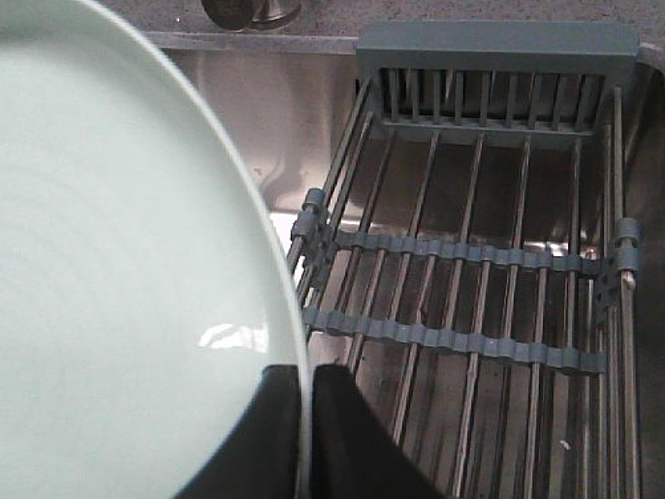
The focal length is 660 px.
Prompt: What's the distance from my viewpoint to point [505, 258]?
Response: 17.6 in

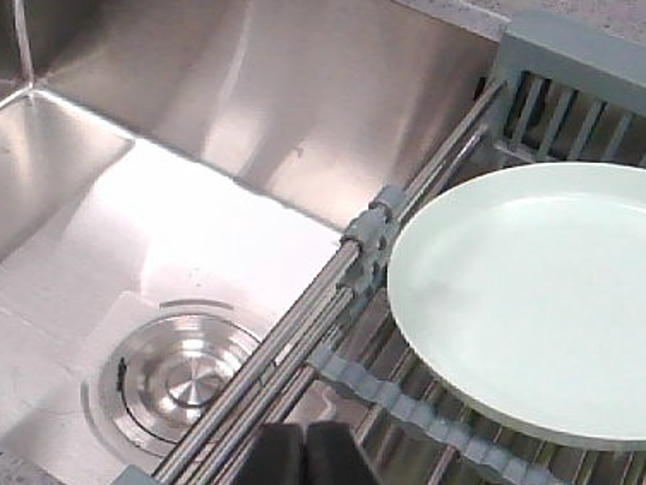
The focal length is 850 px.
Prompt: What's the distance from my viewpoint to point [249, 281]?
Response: 22.2 in

